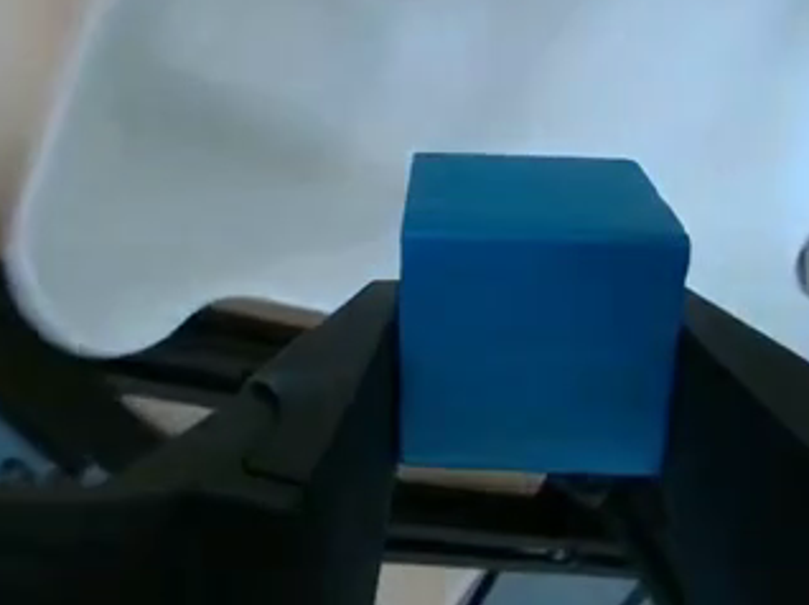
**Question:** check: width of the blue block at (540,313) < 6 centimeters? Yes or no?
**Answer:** yes

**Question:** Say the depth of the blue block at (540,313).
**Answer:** Looks like 89 millimeters.

